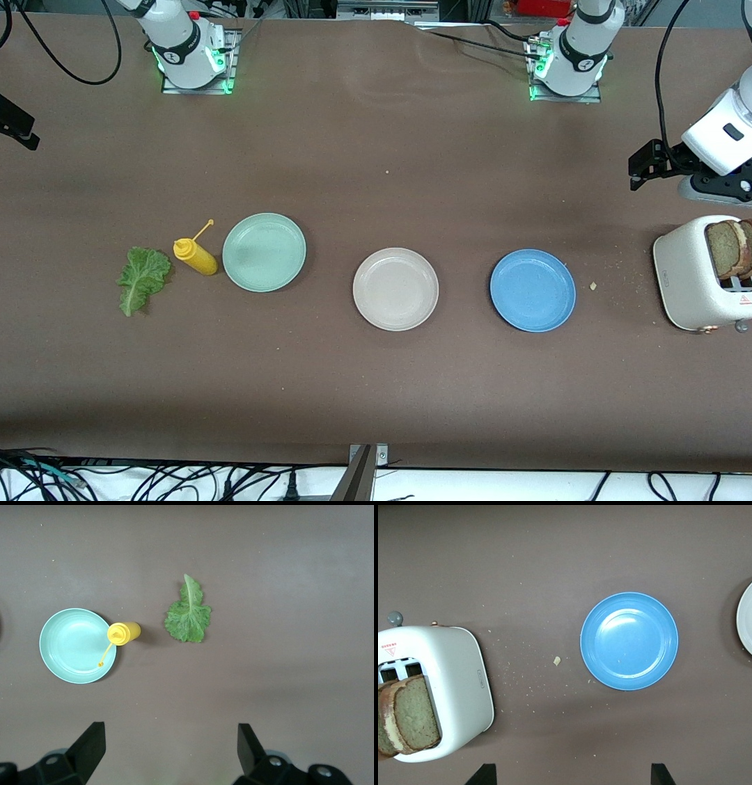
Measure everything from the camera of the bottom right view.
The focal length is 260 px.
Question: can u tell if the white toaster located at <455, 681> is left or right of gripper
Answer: left

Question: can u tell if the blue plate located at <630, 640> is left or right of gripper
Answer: right

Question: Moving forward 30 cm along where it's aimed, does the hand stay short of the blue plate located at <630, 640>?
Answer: yes

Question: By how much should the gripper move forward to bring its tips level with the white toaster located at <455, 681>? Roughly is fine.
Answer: 11 in

